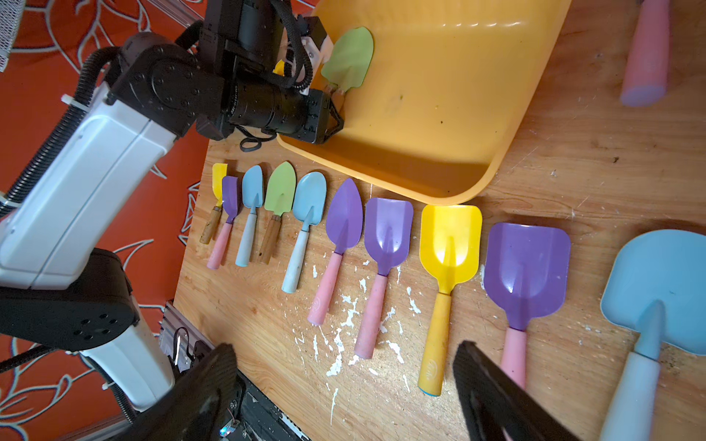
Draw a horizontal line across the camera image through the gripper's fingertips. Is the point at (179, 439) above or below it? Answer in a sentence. The point at (179, 439) appears below the gripper's fingertips in the camera image.
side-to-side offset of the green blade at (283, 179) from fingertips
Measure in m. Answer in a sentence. With respect to the gripper tips, the lateral displacement of the green blade at (283, 179) is 0.130 meters left.
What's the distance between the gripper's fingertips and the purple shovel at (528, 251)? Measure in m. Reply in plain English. Straight-line range from the fingertips to the purple shovel at (528, 251): 0.249 meters.
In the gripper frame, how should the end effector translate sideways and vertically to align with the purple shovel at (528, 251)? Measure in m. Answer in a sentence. The alignment correction needed for the purple shovel at (528, 251) in the gripper's own frame is 0.188 meters right and 0.058 meters down.
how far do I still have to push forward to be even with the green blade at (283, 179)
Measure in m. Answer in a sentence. Looking down the gripper's axis, the fingertips are behind the green blade at (283, 179) by 0.414 meters.
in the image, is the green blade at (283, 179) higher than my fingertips Yes.
